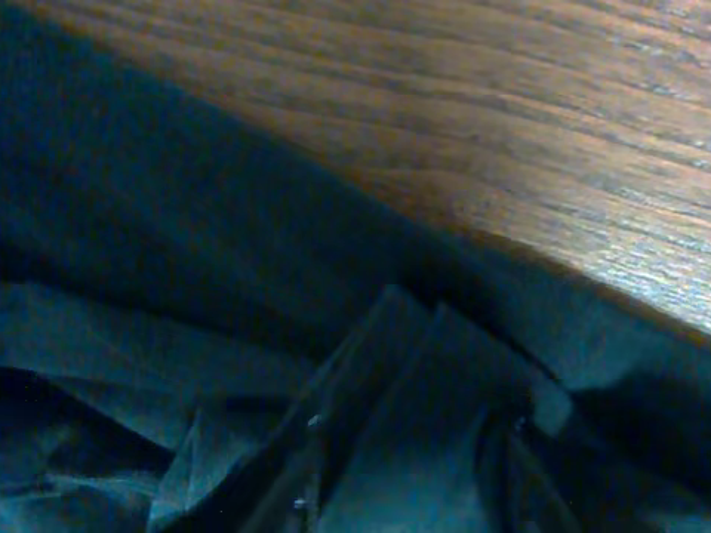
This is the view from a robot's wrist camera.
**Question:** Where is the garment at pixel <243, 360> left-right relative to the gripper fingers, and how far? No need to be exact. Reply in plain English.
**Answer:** Taken left-right from the claw, the garment at pixel <243, 360> is located 0.03 metres to the left.

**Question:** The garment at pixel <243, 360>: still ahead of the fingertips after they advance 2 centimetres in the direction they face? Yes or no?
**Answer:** No

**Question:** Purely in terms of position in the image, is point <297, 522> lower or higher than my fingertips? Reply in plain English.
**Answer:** Point <297, 522> is lower in the image.

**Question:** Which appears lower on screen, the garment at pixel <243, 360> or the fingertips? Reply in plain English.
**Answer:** In the picture, the fingertips appear lower than the garment at pixel <243, 360>.

